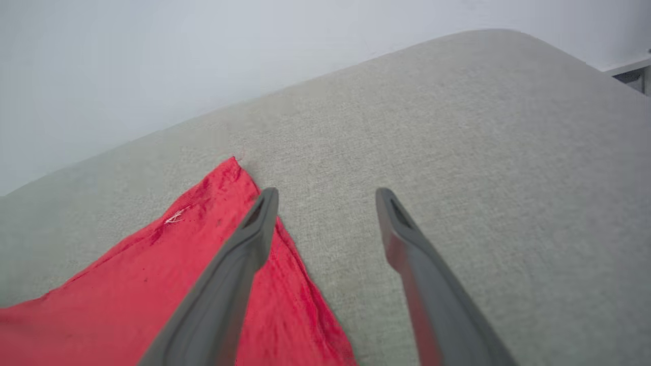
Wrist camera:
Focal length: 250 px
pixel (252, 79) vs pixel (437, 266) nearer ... pixel (437, 266)
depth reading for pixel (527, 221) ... 15.6 centimetres
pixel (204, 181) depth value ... 25.1 centimetres
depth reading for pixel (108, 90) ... 51.1 centimetres
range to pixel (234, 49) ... 48.2 centimetres
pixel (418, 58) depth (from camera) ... 32.2 centimetres
